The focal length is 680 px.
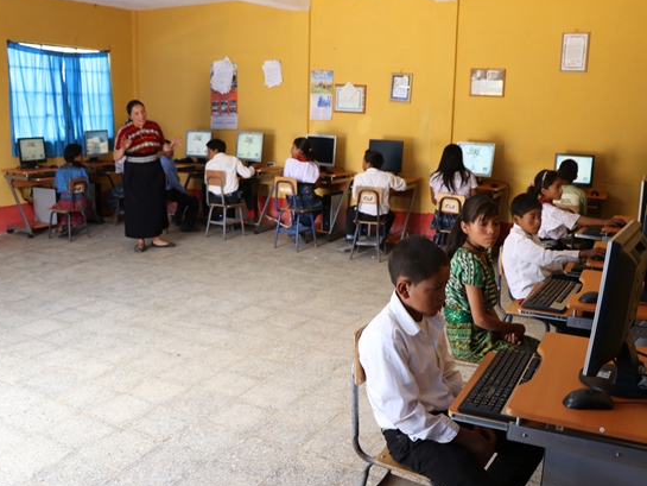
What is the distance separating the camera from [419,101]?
267 inches

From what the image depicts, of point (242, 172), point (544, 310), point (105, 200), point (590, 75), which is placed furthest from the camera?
point (105, 200)

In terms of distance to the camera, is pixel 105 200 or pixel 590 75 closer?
pixel 590 75

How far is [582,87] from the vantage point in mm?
5962

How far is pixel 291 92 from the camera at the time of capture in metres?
7.50

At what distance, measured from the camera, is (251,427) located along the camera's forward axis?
3003 mm

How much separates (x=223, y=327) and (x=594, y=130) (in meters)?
3.78

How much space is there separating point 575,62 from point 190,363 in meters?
4.32

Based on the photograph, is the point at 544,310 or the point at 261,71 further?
the point at 261,71

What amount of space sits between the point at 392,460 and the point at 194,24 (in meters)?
7.14

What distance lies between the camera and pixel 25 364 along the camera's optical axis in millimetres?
3713

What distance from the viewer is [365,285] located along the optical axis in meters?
5.42

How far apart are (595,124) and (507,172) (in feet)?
2.92

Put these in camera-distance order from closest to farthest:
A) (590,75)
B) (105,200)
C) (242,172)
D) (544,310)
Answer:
(544,310)
(590,75)
(242,172)
(105,200)

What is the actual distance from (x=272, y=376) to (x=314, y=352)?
41cm

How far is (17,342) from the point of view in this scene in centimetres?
404

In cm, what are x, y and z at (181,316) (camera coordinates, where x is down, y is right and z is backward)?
(50, -96, -457)

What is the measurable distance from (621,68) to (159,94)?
5.37 metres

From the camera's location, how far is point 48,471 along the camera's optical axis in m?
2.64

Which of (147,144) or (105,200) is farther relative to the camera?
(105,200)

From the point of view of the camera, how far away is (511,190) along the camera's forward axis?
647 centimetres

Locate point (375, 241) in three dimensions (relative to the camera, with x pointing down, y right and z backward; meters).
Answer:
(-0.01, 0.50, -6.46)

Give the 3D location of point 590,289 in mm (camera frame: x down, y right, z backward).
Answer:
(194, 1121, -2838)
